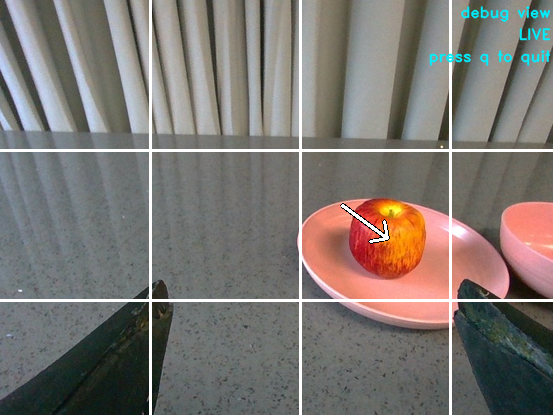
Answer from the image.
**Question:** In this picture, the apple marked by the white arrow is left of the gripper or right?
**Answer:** Right

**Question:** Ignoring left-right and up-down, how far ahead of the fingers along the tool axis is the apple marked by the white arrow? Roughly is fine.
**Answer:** 168 mm

